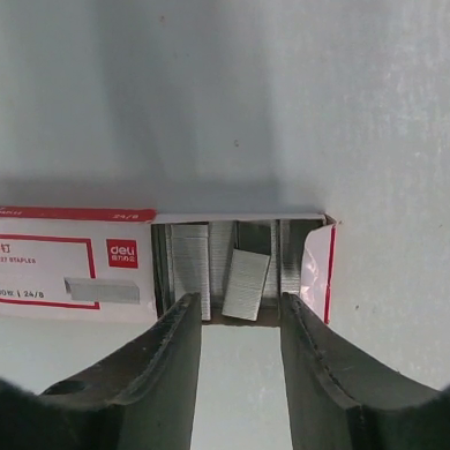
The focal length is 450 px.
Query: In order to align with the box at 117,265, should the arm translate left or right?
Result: left
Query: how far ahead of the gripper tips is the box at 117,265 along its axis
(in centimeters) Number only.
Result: 1.1
